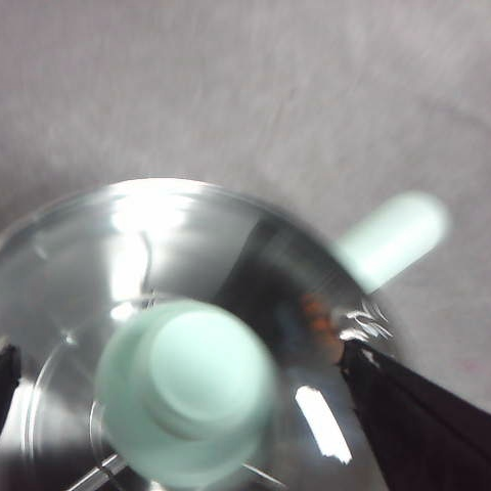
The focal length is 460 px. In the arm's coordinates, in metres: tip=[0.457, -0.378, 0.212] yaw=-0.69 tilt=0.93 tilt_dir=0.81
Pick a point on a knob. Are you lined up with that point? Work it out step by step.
Knob: at (186, 394)
Spot straight below the gripper: (186, 357)
Gap right in the image ≈ -0.001 m
Gap up in the image ≈ -0.013 m
Image right, in the arm's axes = (cos(yaw), sin(yaw)) = (cos(-0.69), sin(-0.69)) = (0.771, -0.637)
Image up, in the arm's axes = (-sin(yaw), cos(yaw)) = (0.637, 0.771)
Move = gap right * image right + gap up * image up = -0.001 * (0.771, -0.637) + (-0.013) * (0.637, 0.771) = (-0.009, -0.009) m
Goal = tip + move = (0.457, -0.378) + (-0.009, -0.009) = (0.448, -0.387) m
Length of the move = sqrt((-0.009)^2 + (-0.009)^2) = 0.013 m
Lined up (within 0.02 m)? 0.013 < 0.02, so yes
